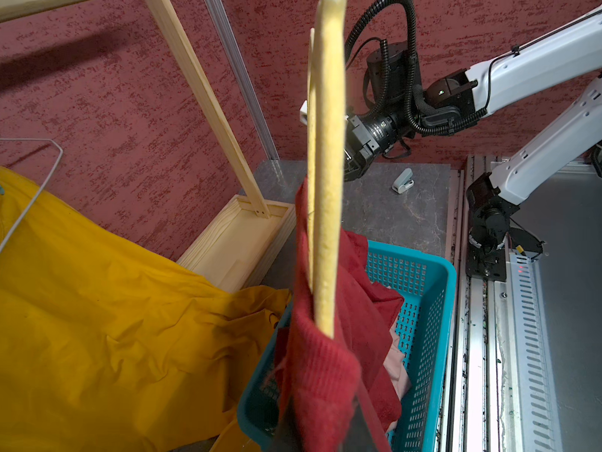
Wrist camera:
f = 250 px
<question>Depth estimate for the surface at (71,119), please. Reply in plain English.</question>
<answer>The z-distance from the camera to the surface at (71,119) is 0.536 m.</answer>
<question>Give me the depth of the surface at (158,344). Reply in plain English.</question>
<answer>From the lens, the surface at (158,344) is about 0.526 m away.</answer>
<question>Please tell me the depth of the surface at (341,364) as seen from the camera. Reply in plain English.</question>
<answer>The depth at the surface at (341,364) is 0.061 m.</answer>
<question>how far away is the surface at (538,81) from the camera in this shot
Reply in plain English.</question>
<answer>The distance from the camera to the surface at (538,81) is 0.302 m.</answer>
